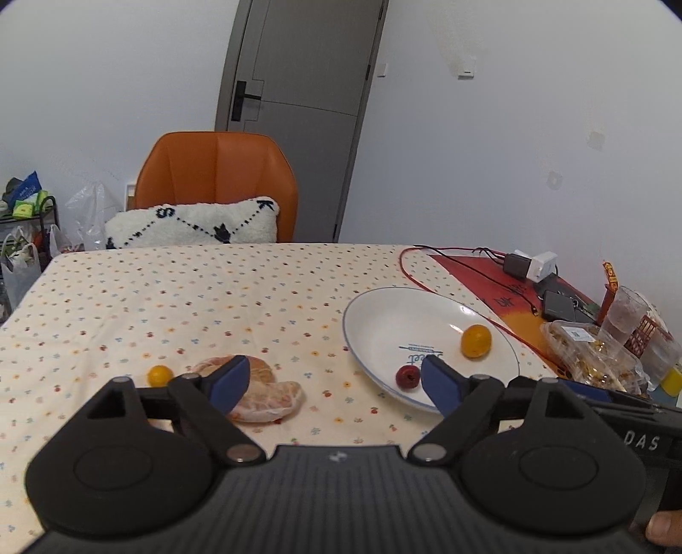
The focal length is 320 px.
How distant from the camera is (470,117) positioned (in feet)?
3.450

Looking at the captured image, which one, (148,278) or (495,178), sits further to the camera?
(495,178)

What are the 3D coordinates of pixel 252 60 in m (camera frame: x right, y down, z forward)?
(-0.461, -1.226, 1.370)

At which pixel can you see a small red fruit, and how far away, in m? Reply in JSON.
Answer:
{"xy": [407, 376], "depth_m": 0.290}

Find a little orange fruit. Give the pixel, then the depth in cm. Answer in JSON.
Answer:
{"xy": [475, 340], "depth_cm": 33.2}

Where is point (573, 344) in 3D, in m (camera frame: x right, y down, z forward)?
(0.325, 0.083, 0.342)

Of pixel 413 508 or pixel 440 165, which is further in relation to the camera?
pixel 440 165

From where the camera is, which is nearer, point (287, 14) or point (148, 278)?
point (148, 278)

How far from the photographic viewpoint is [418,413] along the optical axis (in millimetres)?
277

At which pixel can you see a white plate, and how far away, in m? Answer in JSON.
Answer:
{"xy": [375, 315], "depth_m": 0.373}

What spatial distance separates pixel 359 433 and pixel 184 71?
182.9 centimetres

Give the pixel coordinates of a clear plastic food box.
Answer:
(593, 354)

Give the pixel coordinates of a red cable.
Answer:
(404,270)

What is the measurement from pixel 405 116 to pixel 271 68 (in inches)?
31.27

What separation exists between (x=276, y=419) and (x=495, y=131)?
1.166 meters

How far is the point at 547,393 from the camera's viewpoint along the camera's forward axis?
0.078m

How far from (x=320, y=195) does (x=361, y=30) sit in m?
1.138

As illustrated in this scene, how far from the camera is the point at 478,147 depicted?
1.044 metres

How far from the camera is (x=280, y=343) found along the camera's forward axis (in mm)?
329

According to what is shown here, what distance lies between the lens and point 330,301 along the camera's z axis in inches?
16.64

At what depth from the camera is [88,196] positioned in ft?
3.848

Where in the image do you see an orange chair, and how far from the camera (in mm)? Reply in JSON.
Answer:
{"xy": [215, 188], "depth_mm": 860}

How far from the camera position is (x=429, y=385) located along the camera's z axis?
5.19 inches
